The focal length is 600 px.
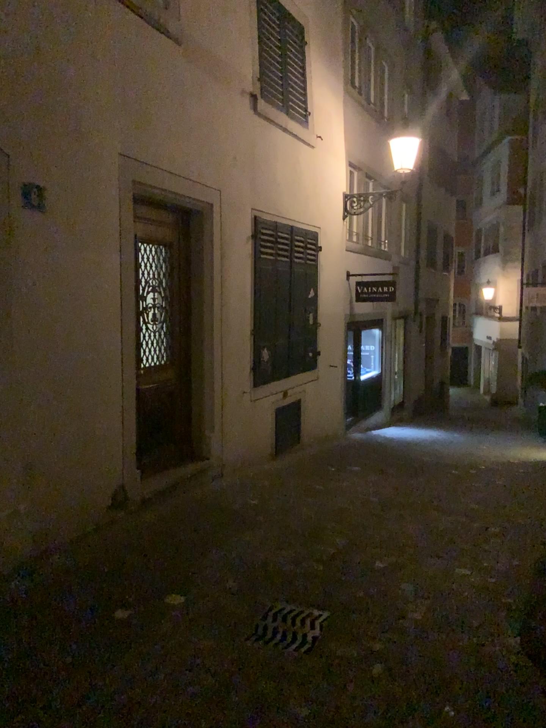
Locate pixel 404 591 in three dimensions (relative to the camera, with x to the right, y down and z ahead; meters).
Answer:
(0.80, 1.43, 3.67)

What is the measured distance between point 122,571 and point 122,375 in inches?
61.9

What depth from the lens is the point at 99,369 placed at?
457 cm

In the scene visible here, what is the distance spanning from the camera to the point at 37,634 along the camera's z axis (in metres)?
3.12

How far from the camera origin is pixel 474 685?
2705 millimetres

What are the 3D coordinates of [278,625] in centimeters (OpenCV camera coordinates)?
(4, 148, 331)

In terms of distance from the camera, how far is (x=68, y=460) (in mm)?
4285

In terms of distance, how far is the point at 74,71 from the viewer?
13.5ft

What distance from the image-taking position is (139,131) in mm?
4852

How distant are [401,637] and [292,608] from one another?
66 cm

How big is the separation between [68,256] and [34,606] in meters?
2.22

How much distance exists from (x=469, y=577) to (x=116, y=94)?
167 inches

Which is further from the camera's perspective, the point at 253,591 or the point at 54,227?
the point at 54,227

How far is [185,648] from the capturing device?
3049 mm

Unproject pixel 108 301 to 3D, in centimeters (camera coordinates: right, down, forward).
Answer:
(-125, -42, 462)

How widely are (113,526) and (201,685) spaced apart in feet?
6.83

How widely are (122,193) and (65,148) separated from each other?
2.29 feet

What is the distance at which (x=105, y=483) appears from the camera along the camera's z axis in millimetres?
4750

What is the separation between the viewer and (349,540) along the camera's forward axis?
14.9 feet
